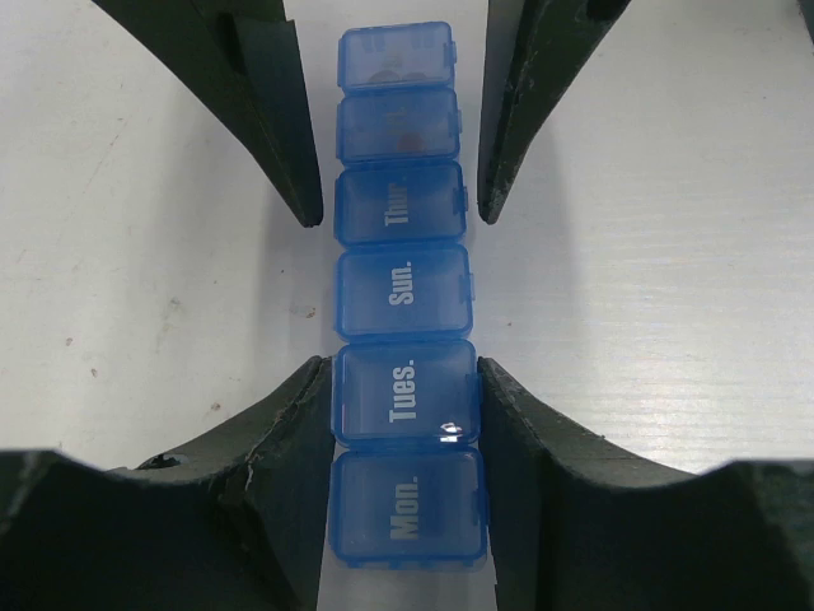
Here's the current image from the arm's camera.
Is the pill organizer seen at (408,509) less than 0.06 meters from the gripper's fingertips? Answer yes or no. yes
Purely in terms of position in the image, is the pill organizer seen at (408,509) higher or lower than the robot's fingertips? lower
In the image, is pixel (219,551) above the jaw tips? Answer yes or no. no
